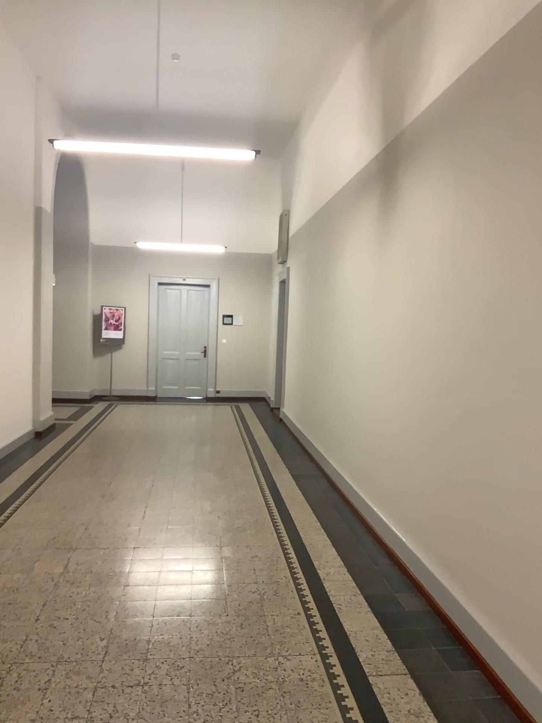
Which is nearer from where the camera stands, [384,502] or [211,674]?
[211,674]

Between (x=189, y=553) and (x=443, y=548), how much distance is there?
1676 millimetres

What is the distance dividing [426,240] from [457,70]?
0.97 metres

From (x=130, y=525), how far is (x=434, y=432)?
7.87ft

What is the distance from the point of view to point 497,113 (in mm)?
2916

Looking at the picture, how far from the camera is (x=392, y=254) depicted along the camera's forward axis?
14.7 ft

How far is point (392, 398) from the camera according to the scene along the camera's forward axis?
437 centimetres

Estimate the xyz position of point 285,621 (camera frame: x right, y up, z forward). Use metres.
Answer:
(0.08, -1.41, 3.18)

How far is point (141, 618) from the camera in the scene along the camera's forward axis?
315 centimetres

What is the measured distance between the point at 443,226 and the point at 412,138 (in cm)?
91

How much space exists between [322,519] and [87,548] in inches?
73.0

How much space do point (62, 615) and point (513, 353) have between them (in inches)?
103

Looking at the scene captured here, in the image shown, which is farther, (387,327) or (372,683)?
(387,327)

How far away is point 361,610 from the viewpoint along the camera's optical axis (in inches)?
131

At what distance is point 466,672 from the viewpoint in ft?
9.10

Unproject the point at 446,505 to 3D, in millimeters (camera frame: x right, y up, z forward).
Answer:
(981, -846, 3359)

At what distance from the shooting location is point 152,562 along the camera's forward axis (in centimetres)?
388

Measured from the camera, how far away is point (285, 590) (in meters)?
3.55

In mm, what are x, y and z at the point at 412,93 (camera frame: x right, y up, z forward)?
(972, 1777, 4117)

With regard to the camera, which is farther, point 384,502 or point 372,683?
point 384,502

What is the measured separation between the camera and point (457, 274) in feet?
10.9
